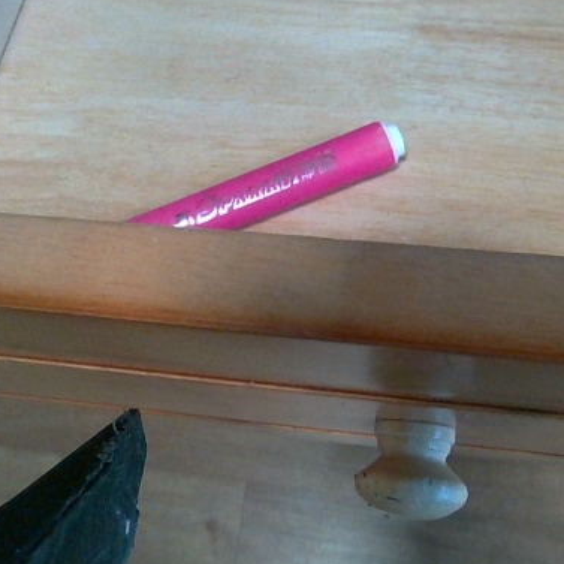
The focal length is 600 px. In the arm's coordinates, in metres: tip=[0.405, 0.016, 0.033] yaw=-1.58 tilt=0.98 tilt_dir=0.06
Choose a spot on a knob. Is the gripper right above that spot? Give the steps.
Knob: at (410, 471)
Going straight down, the gripper lands at: (375, 423)
Offset right in the image ≈ 0.006 m
Offset up in the image ≈ -0.004 m
Image right, in the arm's axes = (cos(yaw), sin(yaw)) = (cos(-1.58), sin(-1.58)) = (-0.009, -1.000)
Image up, in the arm's axes = (-sin(yaw), cos(yaw)) = (1.000, -0.009)
Move = offset right × image right + offset up × image up = 0.006 × (-0.009, -1.000) + (-0.004) × (1.000, -0.009) = (-0.004, -0.006) m
Goal = tip + move = (0.405, 0.016) + (-0.004, -0.006) = (0.401, 0.010) m
Length of the move = √((-0.004)² + (-0.006)²) = 0.007 m
Lined up (within 0.02 m)? 0.007 < 0.02, so yes
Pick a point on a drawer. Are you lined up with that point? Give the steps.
Drawer: at (298, 290)
Going straight down, the gripper lands at: (375, 423)
Offset right in the image ≈ -0.009 m
Offset up in the image ≈ 0.010 m
Image right, in the arm's axes = (cos(yaw), sin(yaw)) = (cos(-1.58), sin(-1.58)) = (-0.009, -1.000)
Image up, in the arm's axes = (-sin(yaw), cos(yaw)) = (1.000, -0.009)
Move = offset right × image right + offset up × image up = -0.009 × (-0.009, -1.000) + 0.010 × (1.000, -0.009) = (0.010, 0.009) m
Goal = tip + move = (0.405, 0.016) + (0.010, 0.009) = (0.415, 0.025) m
Length of the move = √(0.010² + 0.009²) = 0.013 m
Lined up (within 0.02 m)? 0.013 < 0.02, so yes
